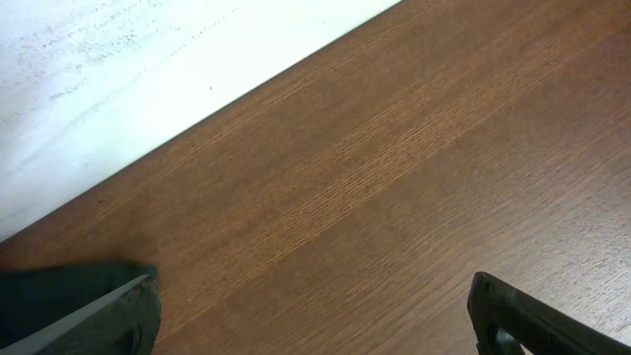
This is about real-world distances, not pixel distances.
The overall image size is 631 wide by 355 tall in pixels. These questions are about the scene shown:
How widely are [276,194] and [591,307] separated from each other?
10.75 inches

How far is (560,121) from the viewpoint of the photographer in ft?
0.958

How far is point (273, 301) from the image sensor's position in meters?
0.264

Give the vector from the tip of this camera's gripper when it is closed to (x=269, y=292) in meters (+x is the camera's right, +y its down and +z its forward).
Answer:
(-0.038, 0.061, 0.170)

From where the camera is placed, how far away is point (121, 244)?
0.278 m

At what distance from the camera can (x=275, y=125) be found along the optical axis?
0.299 metres

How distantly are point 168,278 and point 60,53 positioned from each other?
182 mm

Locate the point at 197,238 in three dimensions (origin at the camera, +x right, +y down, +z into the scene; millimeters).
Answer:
(-103, 52, 278)

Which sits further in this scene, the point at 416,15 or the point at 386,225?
the point at 416,15

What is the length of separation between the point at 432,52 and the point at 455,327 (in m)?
0.250

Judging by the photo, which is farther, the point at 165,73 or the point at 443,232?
the point at 443,232

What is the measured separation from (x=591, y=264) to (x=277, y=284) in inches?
10.26

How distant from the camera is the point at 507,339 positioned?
8.2 cm

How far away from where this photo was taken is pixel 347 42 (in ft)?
1.041

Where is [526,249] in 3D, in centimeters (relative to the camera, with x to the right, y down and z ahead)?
(17.7, 6.0, 26.7)

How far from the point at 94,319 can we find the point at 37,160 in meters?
0.224

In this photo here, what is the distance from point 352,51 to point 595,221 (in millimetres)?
263

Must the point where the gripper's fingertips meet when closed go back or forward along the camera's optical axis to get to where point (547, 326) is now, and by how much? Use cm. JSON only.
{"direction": "back", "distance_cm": 3.1}

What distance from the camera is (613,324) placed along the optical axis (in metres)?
0.252

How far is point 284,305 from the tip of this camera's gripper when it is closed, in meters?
0.184

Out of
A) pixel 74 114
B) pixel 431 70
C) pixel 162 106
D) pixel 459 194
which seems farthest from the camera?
pixel 431 70

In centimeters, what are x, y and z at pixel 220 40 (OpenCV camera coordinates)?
(-7.0, -10.0, 23.3)

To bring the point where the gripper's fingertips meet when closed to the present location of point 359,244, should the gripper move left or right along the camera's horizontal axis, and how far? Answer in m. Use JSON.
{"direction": "right", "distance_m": 0.037}

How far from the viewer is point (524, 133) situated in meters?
0.291

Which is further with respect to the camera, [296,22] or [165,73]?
[296,22]

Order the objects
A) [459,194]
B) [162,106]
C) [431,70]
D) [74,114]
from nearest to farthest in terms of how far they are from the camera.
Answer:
[74,114]
[162,106]
[459,194]
[431,70]

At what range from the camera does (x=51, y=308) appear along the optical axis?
0.820 feet
